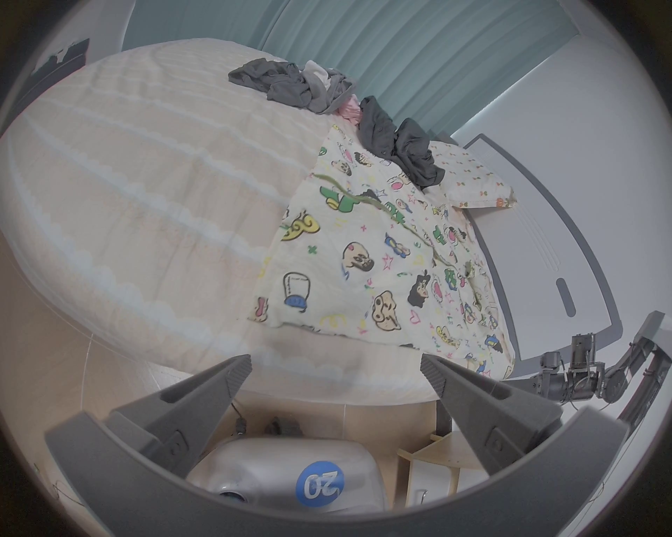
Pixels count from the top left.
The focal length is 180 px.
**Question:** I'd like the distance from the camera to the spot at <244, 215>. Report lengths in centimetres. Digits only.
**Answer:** 15.8

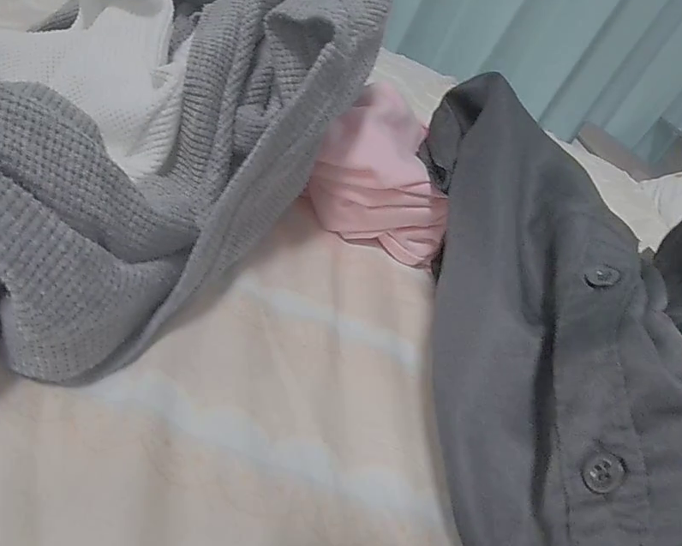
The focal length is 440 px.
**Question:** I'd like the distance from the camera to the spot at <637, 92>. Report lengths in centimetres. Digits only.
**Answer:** 108.3

